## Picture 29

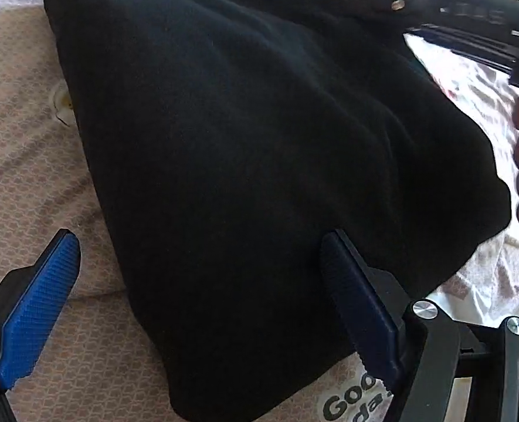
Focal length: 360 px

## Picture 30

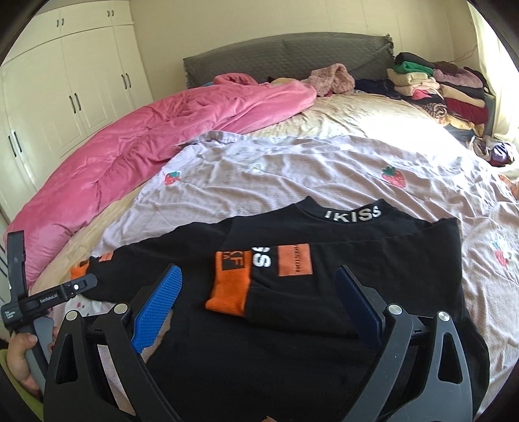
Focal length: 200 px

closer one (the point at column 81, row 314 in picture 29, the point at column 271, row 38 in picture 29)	The point at column 81, row 314 in picture 29
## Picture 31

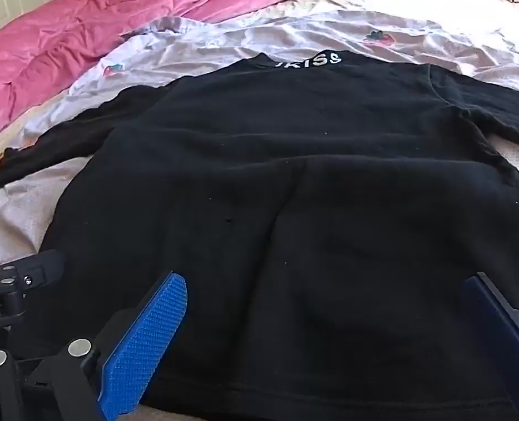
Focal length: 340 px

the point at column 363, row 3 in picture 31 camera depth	33.5 in
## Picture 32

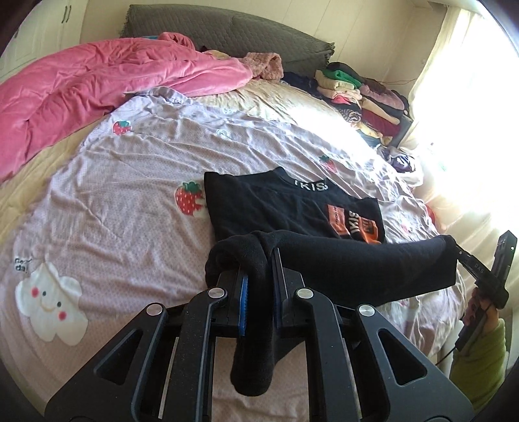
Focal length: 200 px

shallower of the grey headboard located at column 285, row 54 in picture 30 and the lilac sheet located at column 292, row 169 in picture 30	The lilac sheet
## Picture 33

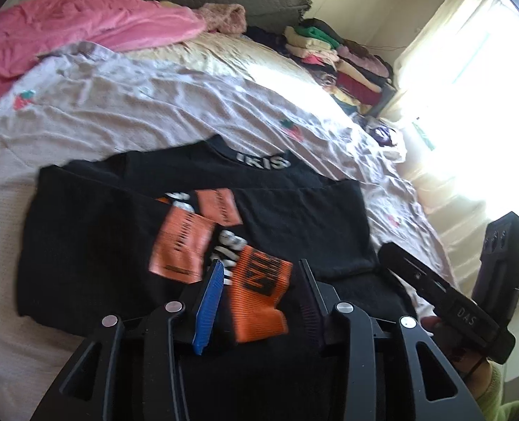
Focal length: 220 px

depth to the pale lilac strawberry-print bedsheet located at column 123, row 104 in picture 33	10.4 in
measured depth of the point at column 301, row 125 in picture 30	28.7 in
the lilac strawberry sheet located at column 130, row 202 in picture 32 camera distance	10.4 in
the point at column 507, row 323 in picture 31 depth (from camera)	2.7 in
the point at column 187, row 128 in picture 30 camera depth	27.0 in
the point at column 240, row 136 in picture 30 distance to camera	27.4 in
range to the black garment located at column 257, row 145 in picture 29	5.3 in
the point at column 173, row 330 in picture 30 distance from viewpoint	7.2 in
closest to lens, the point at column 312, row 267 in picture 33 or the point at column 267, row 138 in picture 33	The point at column 312, row 267 in picture 33
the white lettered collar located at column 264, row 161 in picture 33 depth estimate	12.4 in
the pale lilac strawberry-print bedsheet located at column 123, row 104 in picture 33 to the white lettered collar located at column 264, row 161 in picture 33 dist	9.6 in
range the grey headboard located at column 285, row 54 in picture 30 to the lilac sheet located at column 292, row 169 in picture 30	68.2 in
